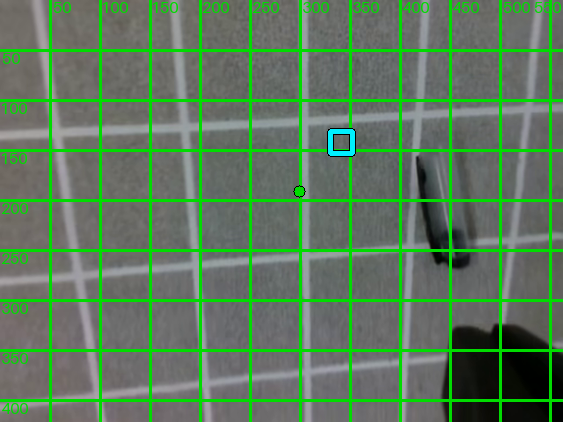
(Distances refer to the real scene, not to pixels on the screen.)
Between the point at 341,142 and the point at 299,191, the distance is 0.8 inches.
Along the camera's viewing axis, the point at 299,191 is 7.2 inches out.
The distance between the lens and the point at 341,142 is 7.0 inches.
